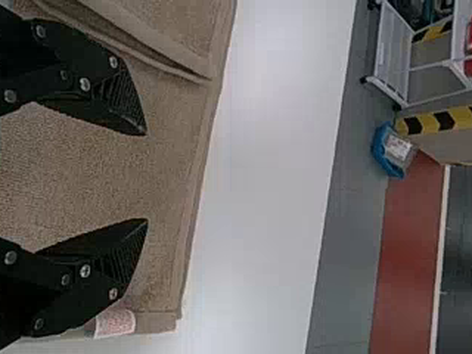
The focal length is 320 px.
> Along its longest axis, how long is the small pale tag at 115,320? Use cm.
2.6 centimeters
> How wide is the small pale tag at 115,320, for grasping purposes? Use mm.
17 millimeters
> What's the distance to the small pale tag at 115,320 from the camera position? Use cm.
22.5 centimeters
